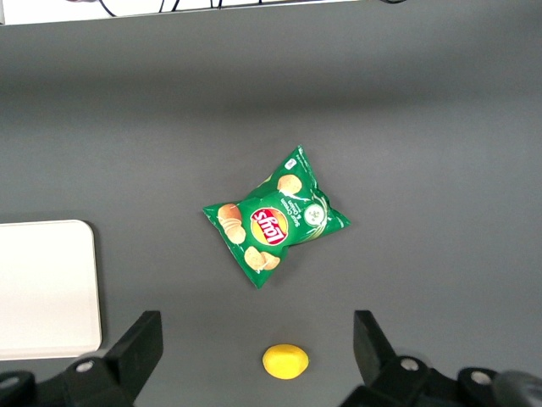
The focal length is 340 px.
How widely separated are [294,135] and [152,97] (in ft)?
0.83

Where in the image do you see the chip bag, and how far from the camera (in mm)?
(273,216), 530 mm

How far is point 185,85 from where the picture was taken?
0.58 m

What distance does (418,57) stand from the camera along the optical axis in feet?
1.83

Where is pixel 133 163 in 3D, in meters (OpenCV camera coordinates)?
(-0.249, -0.066, 0.588)

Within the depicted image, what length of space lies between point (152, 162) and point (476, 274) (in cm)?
59.0

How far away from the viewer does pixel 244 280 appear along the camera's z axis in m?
0.60

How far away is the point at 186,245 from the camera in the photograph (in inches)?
23.38

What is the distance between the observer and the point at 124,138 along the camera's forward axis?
58.6 cm

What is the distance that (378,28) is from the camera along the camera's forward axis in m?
0.56

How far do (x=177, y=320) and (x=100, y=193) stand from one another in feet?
0.86

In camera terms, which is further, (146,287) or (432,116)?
(146,287)

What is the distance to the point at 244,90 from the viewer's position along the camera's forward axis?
0.57m

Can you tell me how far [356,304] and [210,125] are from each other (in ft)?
1.33

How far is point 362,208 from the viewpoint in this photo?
575 mm

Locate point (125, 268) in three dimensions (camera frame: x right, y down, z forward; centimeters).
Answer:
(-26.9, 12.0, 60.3)
